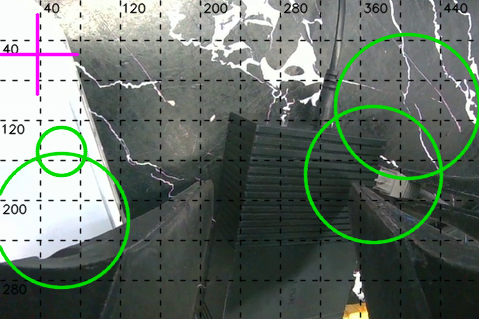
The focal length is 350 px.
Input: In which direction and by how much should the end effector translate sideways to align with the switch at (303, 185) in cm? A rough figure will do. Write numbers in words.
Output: right by one centimetre
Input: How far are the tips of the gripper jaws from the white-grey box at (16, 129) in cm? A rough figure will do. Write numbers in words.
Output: nine centimetres
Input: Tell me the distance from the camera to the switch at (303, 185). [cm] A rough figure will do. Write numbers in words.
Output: fourteen centimetres
